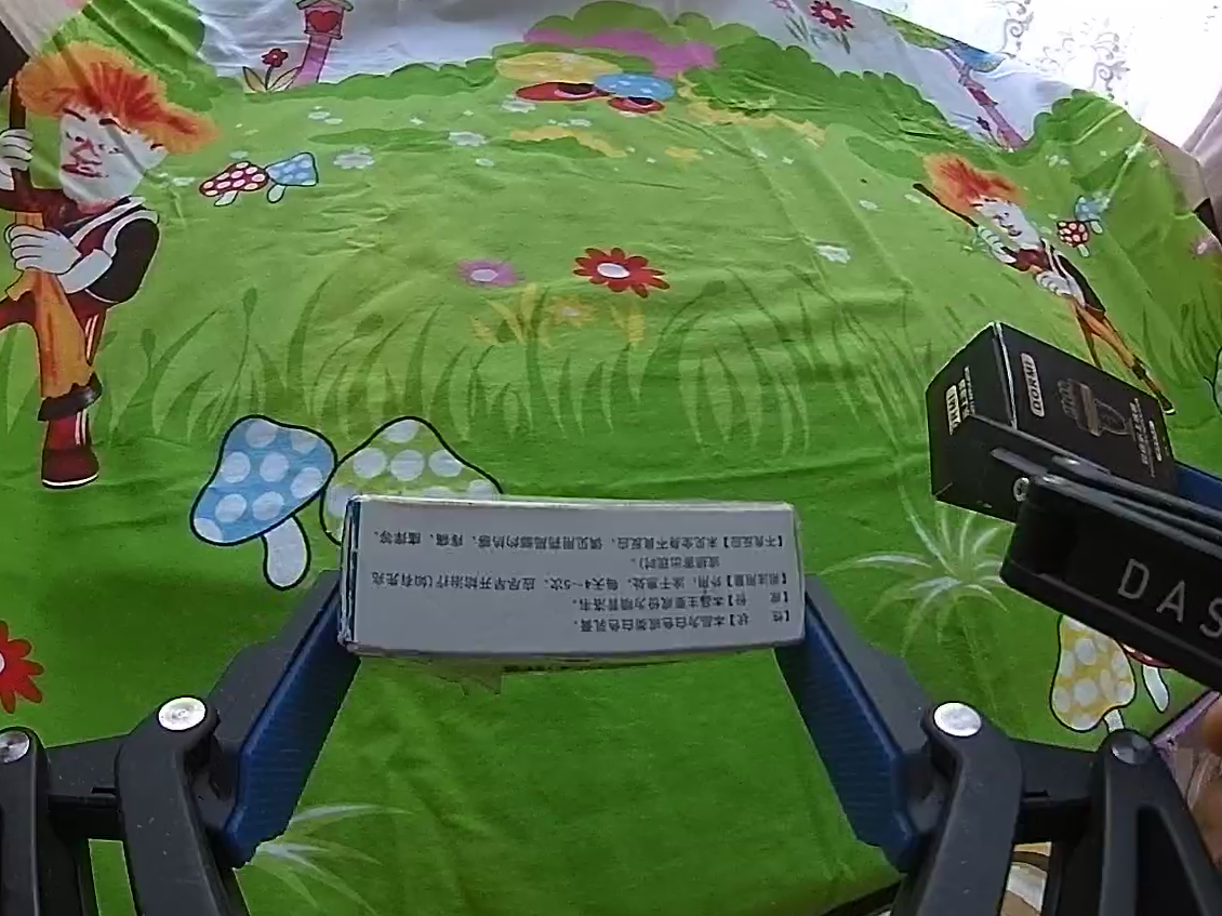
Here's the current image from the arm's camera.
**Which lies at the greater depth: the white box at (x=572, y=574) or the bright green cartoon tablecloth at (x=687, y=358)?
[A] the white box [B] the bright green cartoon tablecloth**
[B] the bright green cartoon tablecloth

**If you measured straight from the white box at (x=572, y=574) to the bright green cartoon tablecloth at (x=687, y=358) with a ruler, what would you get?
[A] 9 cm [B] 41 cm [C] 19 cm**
[C] 19 cm

